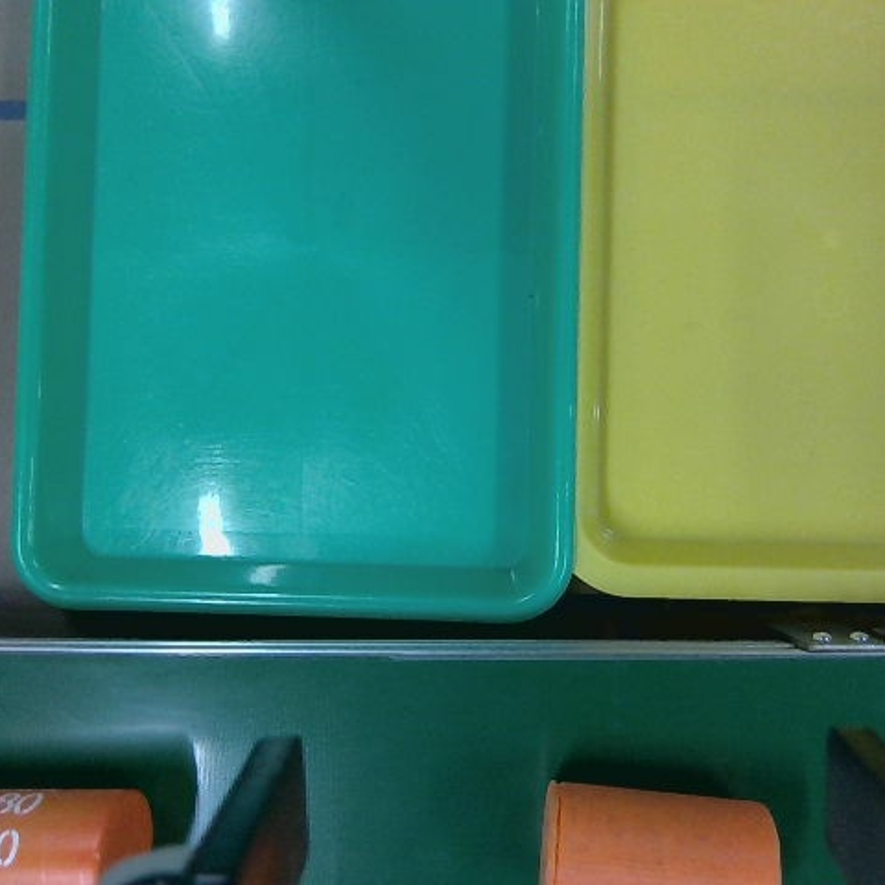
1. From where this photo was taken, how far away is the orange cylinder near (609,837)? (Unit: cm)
Approx. 30.6 centimetres
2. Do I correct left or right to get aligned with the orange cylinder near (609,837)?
Right
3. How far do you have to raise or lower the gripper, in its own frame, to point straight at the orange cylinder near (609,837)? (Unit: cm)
9.9 centimetres down
